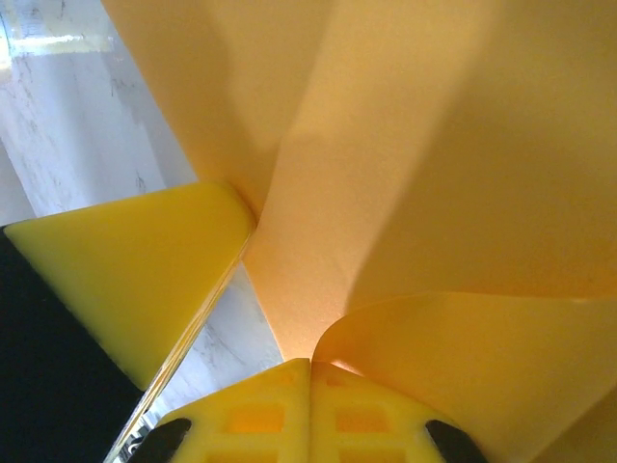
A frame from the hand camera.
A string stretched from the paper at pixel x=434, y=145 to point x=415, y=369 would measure 4.0 cm.
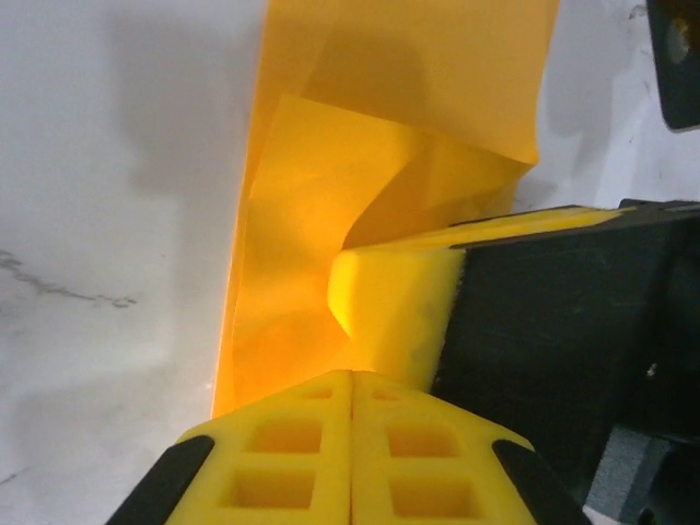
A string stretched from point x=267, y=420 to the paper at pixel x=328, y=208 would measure 5.2 cm.
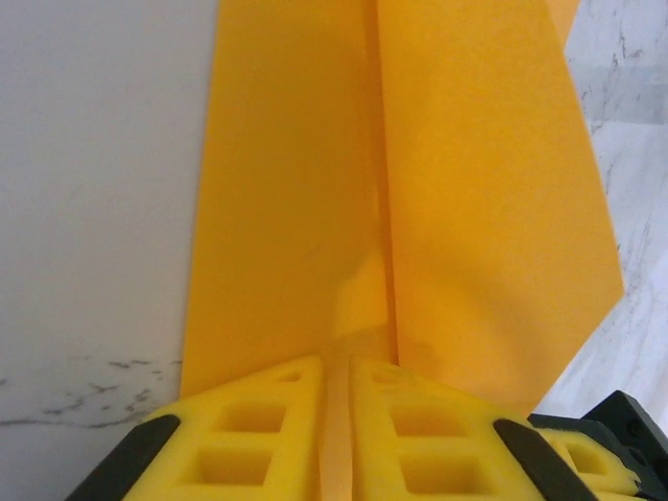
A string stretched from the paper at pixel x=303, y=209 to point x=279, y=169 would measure 0.9 cm.
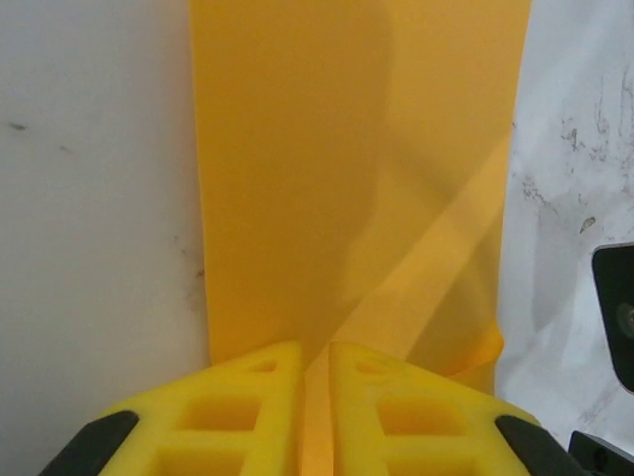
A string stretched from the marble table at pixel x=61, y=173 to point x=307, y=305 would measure 5.0 cm.
